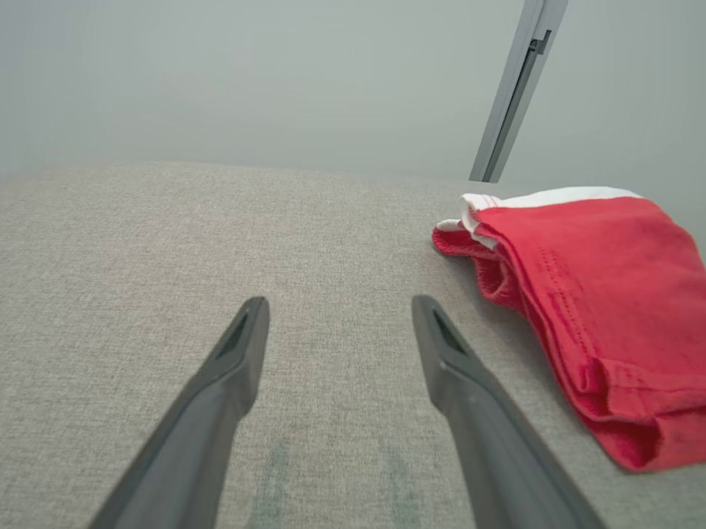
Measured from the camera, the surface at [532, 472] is 6 cm away.
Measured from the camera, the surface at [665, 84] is 62 cm away.
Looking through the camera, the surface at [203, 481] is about 6 cm away.
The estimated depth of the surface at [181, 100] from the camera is 60 cm.
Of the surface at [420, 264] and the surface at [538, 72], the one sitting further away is the surface at [538, 72].
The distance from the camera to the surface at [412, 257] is 26 cm.
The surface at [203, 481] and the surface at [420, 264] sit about 21 cm from each other.
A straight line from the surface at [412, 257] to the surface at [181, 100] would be 54 cm long.
